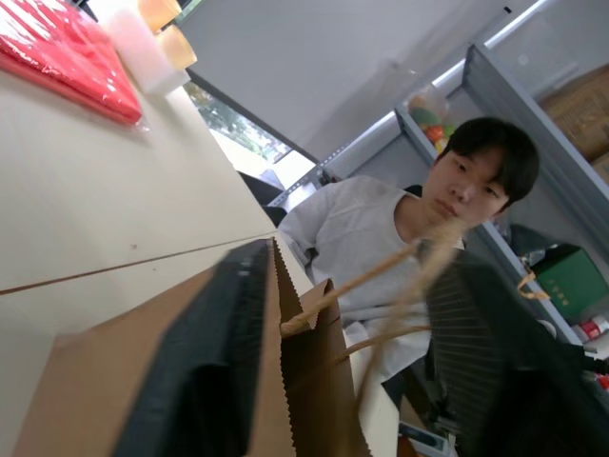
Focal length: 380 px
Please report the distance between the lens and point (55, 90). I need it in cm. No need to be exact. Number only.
36

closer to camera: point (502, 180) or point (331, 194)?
point (502, 180)

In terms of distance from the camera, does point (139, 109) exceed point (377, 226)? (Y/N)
N

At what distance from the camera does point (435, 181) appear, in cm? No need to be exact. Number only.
78

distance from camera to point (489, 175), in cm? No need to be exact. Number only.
72

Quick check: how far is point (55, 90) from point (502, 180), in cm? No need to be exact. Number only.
72

